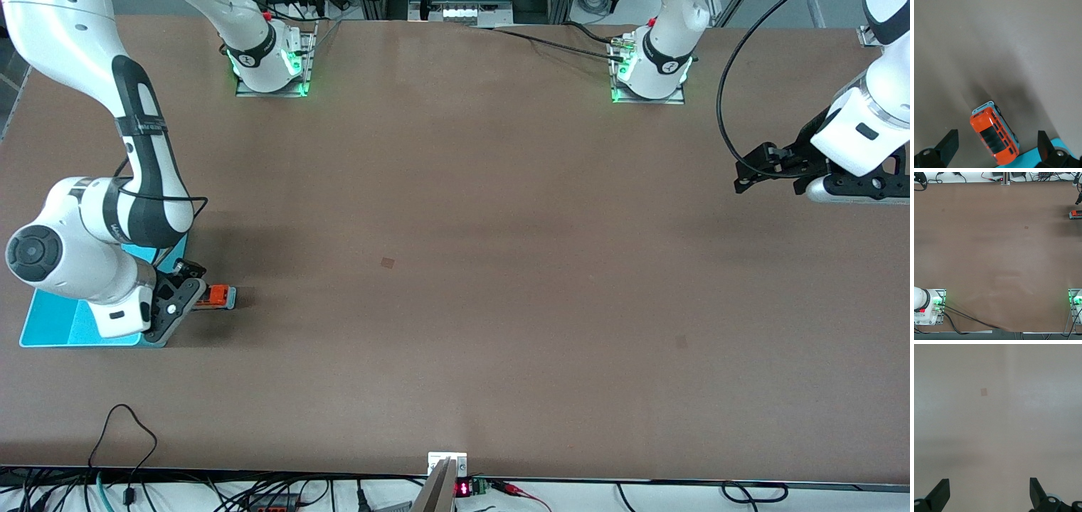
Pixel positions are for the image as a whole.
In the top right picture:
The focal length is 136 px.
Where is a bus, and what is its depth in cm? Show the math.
Pixel: (995, 139)
Edges: (982, 142), (1008, 126)
Span in the image = √((1008 - 982)² + (142 - 126)²) = 31 px
Real span ≈ 5.9 cm
Distance = focal length · real span / span in the image = 136 · 5.9 / 31 = 25.9 cm
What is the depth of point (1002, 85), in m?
0.276
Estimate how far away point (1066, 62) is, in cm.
26.6
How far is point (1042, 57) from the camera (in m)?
0.265
